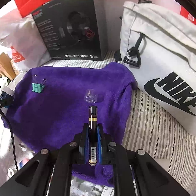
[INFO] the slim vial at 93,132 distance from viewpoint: 10.3 centimetres
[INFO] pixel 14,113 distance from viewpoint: 20.3 centimetres
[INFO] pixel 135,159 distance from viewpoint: 6.0 centimetres
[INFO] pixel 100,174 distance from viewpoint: 9.9 centimetres
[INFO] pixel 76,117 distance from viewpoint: 18.3 centimetres
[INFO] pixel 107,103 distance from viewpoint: 18.8 centimetres
